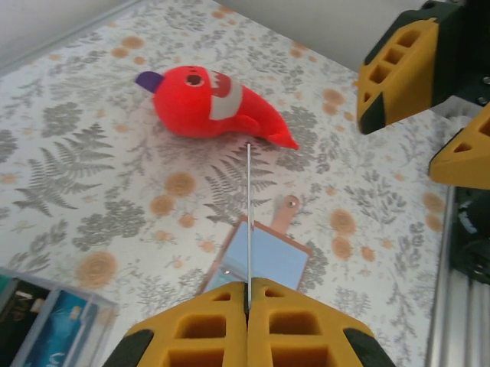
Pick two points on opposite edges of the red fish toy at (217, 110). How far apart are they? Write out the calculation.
Actual size ≈ 8.9 cm
Opposite edges: (214, 136), (222, 73)
Size in the image = √((222 - 214)² + (136 - 73)²) = 64 px
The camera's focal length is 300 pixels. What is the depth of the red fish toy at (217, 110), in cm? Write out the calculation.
Depth = focal length × actual size / size in the image = 300 × 8.9 / 64 = 41.7 cm
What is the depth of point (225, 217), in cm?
40.3
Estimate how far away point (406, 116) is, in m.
0.187
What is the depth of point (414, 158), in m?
0.545
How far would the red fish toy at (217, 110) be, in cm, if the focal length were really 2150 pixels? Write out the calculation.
Depth = focal length × actual size / size in the image = 2150 × 8.9 / 64 = 299.0 cm
